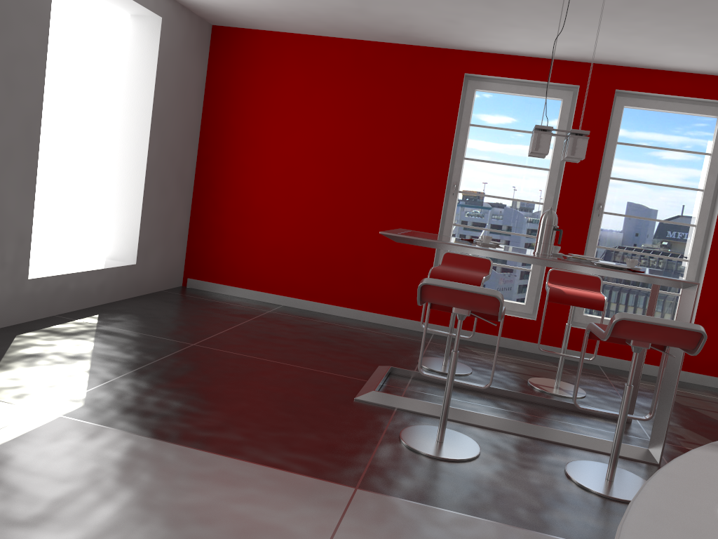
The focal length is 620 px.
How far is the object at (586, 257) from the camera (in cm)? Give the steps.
Edge pixels: (566, 254), (601, 260)
Real span ≈ 22.5 cm
Apparent span = √((601 − 566)² + (260 − 254)²) = 36 px
Depth = focal length × real span / apparent span = 620 × 22.5 / 36 = 387.5 cm
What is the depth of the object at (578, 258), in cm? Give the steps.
Edge pixels: (561, 255), (601, 260)
Real span ≈ 23.5 cm
Apparent span = √((601 − 561)² + (260 − 255)²) = 40 px
Depth = focal length × real span / apparent span = 620 × 23.5 / 40 = 364.2 cm
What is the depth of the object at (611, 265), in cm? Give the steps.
Edge pixels: (593, 262), (635, 268)
Real span ≈ 23.7 cm
Apparent span = √((635 − 593)² + (268 − 262)²) = 42 px
Depth = focal length × real span / apparent span = 620 × 23.7 / 42 = 349.9 cm
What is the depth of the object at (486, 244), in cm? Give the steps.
Edge pixels: (474, 243), (499, 245)
Real span ≈ 15.4 cm
Apparent span = √((499 − 474)² + (245 − 243)²) = 25 px
Depth = focal length × real span / apparent span = 620 × 15.4 / 25 = 381.9 cm
